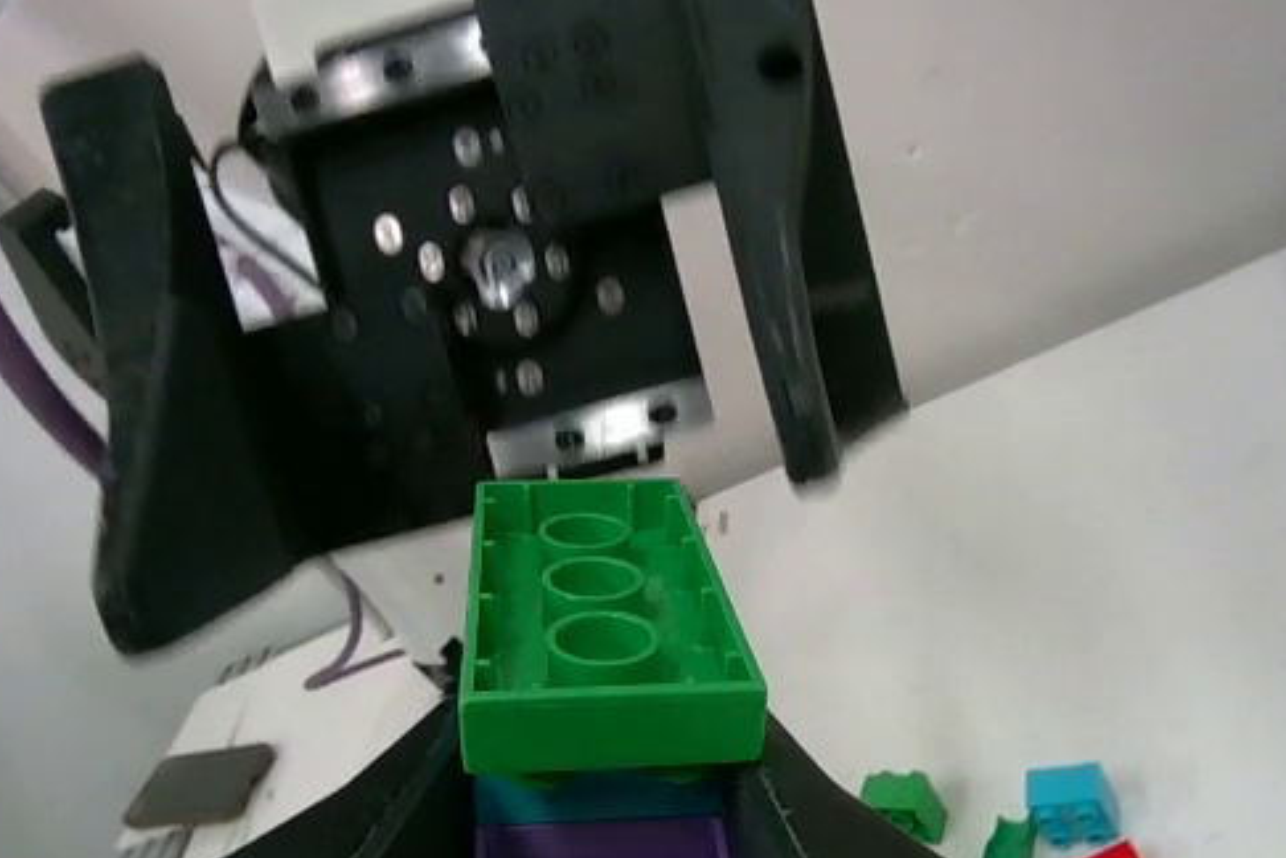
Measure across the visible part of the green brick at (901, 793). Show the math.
Actual span ≈ 4.1 cm
Edge pixels: (872, 774), (945, 822)
Span in the image = sqrt((945 - 872)^2 + (822 - 774)^2) = 87 px
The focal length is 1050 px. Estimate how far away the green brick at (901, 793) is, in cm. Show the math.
Distance = focal length * actual span / span in the image = 1050 * 4.1 / 87 = 49.5 cm
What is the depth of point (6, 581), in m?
1.13
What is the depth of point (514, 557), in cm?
15.0
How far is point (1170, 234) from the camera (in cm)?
71.6
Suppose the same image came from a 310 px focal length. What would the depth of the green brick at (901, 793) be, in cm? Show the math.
Distance = focal length * actual span / span in the image = 310 * 4.1 / 87 = 14.6 cm
